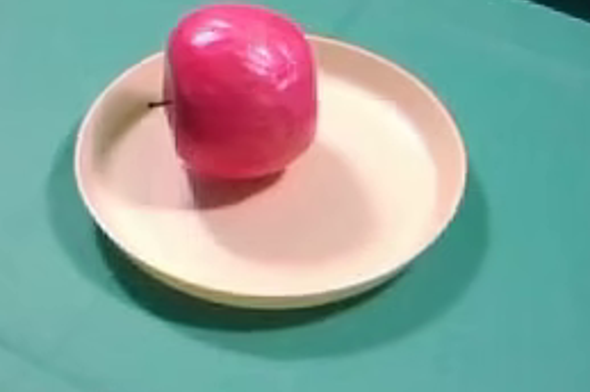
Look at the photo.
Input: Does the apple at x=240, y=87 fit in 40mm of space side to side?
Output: no
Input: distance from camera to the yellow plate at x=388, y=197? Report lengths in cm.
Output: 54.1cm
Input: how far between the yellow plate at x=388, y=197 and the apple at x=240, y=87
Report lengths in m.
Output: 0.100m
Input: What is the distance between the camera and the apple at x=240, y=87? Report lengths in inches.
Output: 19.0in
